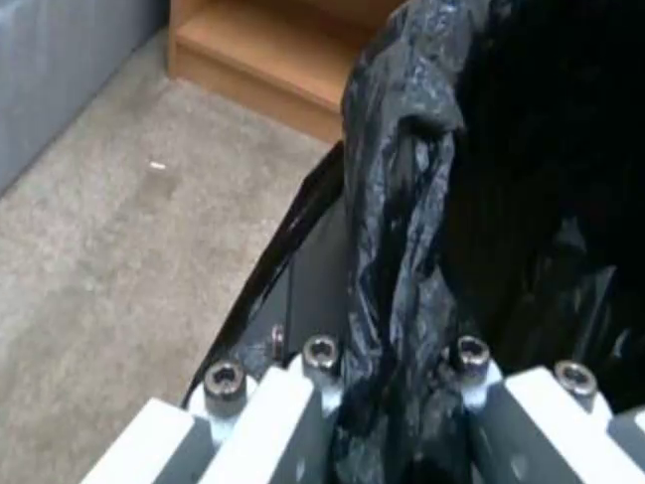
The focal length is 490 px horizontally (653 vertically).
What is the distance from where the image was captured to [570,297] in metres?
0.21

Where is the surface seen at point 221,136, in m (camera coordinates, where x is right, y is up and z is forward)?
(-0.168, 0.131, 0.800)

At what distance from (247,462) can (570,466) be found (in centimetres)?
4.6

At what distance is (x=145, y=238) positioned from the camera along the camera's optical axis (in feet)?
2.06

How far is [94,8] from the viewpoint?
703 millimetres

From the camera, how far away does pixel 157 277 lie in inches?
23.34

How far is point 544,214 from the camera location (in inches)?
7.89

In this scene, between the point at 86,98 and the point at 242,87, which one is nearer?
the point at 86,98

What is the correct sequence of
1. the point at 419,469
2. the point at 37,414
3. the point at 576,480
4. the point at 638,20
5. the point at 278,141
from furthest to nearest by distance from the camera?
the point at 278,141, the point at 37,414, the point at 638,20, the point at 419,469, the point at 576,480

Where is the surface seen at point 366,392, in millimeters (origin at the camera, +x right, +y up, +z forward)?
(8, -21, 91)

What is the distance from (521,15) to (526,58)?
0.90 inches

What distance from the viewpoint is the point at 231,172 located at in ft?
2.46

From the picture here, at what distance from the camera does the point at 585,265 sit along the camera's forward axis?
21.1 centimetres

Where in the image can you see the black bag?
[399,282]

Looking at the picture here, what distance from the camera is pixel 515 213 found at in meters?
0.19

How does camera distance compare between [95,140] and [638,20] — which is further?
[95,140]

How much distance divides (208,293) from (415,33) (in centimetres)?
51.6

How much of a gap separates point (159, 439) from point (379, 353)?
0.04m
